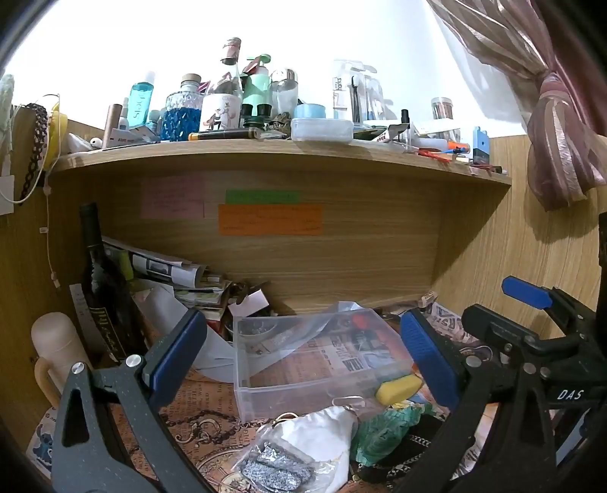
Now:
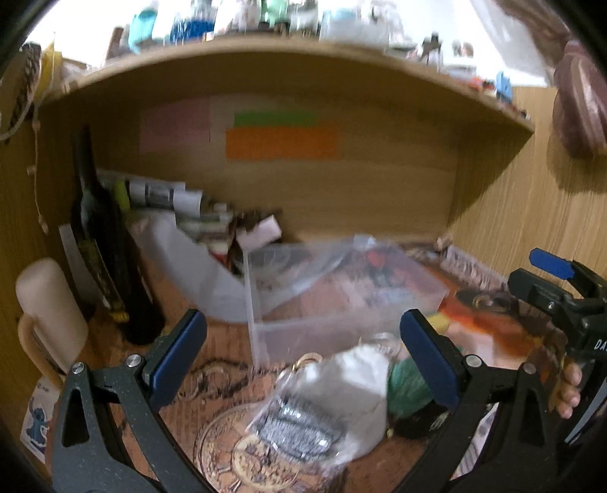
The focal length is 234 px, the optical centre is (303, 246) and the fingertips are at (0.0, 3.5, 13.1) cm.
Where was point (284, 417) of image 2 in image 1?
[262, 461]
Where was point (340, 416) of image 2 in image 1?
[310, 462]
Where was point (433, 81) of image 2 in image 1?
[400, 162]
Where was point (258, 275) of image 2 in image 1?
[247, 341]
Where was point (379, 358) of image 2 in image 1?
[346, 417]
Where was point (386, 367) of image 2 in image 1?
[351, 425]
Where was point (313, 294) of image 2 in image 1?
[298, 357]
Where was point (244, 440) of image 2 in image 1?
[230, 477]
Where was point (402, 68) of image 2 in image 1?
[367, 156]
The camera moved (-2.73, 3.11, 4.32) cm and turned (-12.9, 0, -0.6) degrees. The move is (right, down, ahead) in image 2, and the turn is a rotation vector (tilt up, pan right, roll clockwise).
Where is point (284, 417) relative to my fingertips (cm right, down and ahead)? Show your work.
Match in image 1: (262, 461)
Lens distortion: too large to triangulate
Depth by eye ≈ 15.5 cm
Right of the camera ≈ -1.6 cm
Down from the camera ≈ 14.2 cm
From the fingertips = (right, down, depth) - fingertips = (-1.6, 14.2, 15.5) - (0.0, 3.5, 13.1) = (-1.6, 10.7, 2.4) cm
Between the fingers? no
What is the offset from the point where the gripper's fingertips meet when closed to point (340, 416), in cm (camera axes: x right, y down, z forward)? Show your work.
Match in image 1: (310, 462)
Lens distortion: too large to triangulate
Depth by eye ≈ 16.0 cm
Right of the camera ≈ 3.2 cm
Down from the camera ≈ 14.7 cm
From the fingertips = (right, down, depth) - fingertips = (3.2, 14.7, 16.0) - (0.0, 3.5, 13.1) = (3.2, 11.2, 2.9) cm
Between the fingers? no
